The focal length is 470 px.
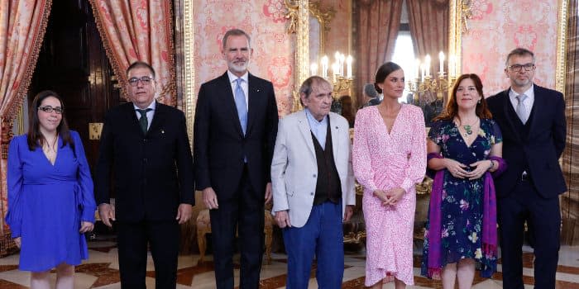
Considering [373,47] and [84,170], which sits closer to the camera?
[84,170]

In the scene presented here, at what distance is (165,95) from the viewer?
4512 millimetres

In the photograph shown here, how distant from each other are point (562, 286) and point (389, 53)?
2.44 metres

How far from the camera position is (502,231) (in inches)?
110

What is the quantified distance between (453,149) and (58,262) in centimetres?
226

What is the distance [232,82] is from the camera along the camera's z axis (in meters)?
2.67

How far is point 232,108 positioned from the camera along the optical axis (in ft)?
8.60

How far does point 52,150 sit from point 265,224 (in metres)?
2.02

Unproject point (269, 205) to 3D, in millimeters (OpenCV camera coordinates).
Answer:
(-185, 554, 4316)

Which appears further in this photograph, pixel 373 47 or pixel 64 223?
pixel 373 47

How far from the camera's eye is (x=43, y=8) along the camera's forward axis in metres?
4.47

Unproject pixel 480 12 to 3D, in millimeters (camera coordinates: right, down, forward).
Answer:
(1908, -1315, 4719)

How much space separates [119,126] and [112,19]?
2377 mm

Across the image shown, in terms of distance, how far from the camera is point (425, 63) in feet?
15.1

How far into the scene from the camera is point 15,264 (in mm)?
4215

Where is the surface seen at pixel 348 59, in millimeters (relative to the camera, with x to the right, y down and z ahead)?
(567, -821, 4543)

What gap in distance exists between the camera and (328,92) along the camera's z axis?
96.7 inches

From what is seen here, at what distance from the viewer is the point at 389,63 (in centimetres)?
263

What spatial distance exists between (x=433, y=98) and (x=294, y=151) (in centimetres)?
257

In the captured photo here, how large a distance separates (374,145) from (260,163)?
64 cm
